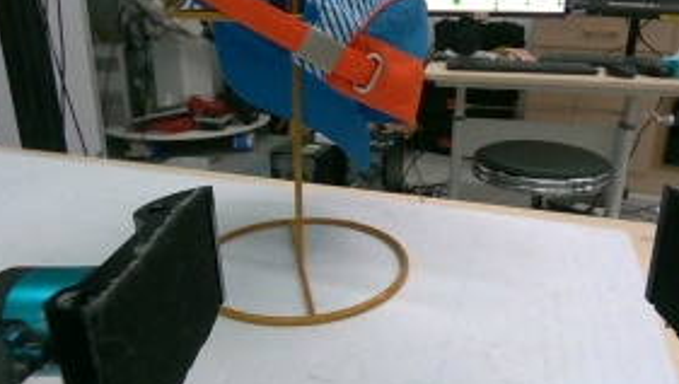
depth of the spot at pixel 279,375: 0.277 m
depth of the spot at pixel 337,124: 0.369 m
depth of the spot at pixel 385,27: 0.273 m
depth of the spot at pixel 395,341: 0.301 m
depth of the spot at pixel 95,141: 2.595 m
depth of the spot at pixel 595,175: 1.101 m
